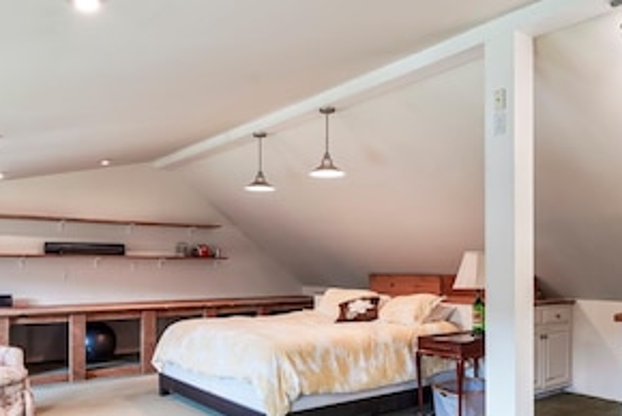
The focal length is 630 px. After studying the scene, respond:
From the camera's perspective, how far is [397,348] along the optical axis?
4.87 metres

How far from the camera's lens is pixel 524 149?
3.31m

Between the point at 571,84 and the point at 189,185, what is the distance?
5.59m

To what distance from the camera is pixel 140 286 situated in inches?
313

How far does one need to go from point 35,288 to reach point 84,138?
2.94 meters

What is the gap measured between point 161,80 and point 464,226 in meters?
3.03

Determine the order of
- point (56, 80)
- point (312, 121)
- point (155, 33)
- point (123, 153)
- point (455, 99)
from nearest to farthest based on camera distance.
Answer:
point (155, 33) < point (56, 80) < point (455, 99) < point (312, 121) < point (123, 153)

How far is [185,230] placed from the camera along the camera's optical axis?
27.6 feet

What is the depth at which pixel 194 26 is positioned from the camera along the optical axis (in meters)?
2.71

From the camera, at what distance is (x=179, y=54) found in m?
3.09

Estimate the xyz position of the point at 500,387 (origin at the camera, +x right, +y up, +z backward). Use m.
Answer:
(1.01, -0.95, -3.26)

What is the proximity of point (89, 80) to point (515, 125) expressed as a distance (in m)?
2.20

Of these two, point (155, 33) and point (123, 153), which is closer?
point (155, 33)

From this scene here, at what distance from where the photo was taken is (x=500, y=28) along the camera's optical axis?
329 cm

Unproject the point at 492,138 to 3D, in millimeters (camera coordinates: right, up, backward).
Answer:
(976, 367, -3383)

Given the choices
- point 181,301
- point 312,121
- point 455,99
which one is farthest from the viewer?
point 181,301

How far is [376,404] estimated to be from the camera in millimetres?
4762

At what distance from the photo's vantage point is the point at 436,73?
3.95 m

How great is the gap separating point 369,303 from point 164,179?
3.55 metres

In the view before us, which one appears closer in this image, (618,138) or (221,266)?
(618,138)

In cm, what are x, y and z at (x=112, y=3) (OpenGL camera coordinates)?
(-69, 71, -231)

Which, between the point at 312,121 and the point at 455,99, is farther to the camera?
the point at 312,121

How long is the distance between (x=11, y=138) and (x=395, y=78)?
105 inches
